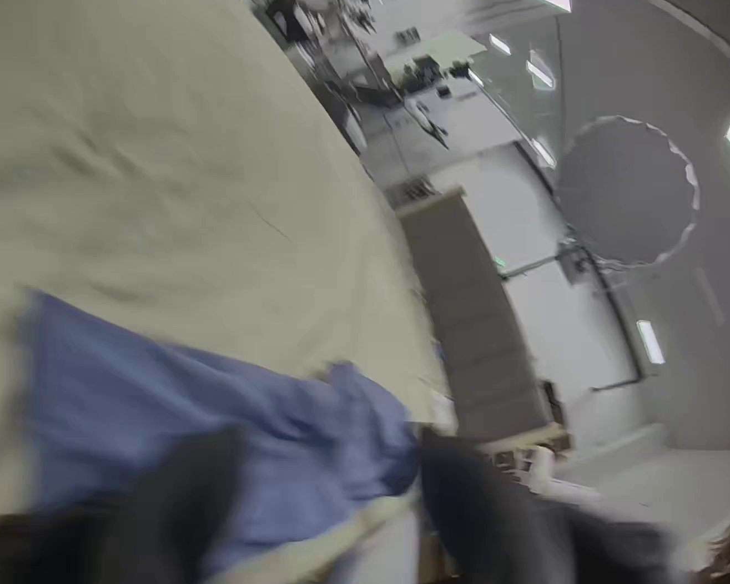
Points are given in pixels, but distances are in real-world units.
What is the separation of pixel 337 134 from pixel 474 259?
788 mm

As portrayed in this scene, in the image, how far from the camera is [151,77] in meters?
0.235

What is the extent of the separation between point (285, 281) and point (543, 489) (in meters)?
0.418

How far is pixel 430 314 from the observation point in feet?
4.441

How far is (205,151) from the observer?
29.7 cm

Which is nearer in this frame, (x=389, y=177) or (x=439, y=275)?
(x=439, y=275)

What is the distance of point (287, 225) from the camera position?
425 mm

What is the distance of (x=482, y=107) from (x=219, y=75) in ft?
11.729

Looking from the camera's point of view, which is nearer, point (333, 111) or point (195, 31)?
point (195, 31)

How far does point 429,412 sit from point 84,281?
0.767m

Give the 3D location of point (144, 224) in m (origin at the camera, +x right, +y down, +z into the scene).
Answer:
(-0.163, -0.051, 0.192)

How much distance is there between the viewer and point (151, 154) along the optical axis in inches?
8.52

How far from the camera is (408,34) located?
4654 millimetres

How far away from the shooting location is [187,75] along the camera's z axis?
302mm

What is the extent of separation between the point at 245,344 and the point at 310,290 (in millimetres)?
170

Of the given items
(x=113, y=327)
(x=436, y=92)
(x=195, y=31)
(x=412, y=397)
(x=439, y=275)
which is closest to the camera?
(x=113, y=327)

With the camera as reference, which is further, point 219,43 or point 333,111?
point 333,111

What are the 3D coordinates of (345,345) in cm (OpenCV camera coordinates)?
(-2.8, 7.7, 45.1)

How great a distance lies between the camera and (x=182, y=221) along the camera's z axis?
23.4cm

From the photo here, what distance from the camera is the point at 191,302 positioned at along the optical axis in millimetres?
216

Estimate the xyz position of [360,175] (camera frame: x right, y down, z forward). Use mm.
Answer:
(-14, -446, 1153)

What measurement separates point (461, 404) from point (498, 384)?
6.52 inches

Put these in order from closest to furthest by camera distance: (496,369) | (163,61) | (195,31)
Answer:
(163,61) < (195,31) < (496,369)
